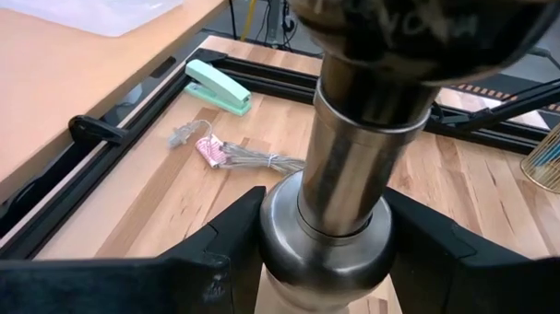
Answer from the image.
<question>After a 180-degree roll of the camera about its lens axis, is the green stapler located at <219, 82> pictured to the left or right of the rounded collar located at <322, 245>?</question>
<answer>Right</answer>
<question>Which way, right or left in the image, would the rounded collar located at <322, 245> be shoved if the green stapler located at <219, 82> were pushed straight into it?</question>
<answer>Right</answer>
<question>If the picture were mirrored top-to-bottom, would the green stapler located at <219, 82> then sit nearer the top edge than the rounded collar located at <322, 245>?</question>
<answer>No</answer>
